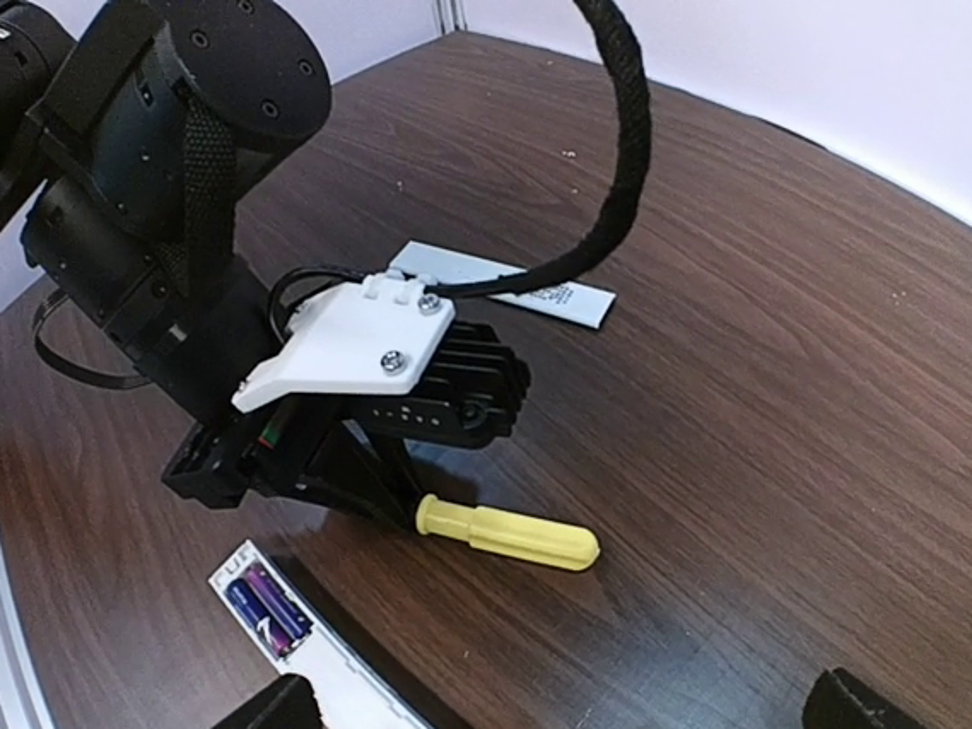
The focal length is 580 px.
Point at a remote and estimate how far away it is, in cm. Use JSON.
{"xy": [342, 683], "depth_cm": 20.3}
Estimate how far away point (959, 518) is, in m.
0.249
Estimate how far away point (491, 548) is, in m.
0.251
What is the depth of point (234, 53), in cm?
11.5
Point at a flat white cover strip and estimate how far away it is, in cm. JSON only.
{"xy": [576, 303], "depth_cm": 33.8}
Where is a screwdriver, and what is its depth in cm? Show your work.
Position in the image: (509, 533)
Edges: (415, 514), (599, 554)
Apparent size = sqrt((599 - 415)^2 + (554 - 514)^2) = 188 px
True size ≈ 8.3 cm
Distance = focal length * true size / apparent size = 580 * 8.3 / 188 = 25.6 cm
